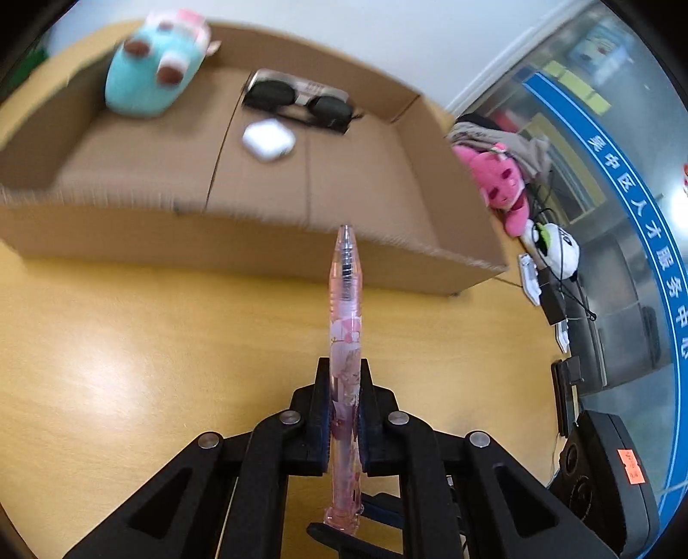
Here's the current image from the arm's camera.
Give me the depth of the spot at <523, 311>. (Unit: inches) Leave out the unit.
15.1

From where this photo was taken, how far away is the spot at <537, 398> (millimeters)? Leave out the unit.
321

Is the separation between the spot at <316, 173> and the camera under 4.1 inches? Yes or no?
no

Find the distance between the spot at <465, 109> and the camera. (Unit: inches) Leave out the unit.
30.7

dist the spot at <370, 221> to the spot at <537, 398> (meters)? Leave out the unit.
0.384

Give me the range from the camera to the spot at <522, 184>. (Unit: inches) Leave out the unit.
16.2

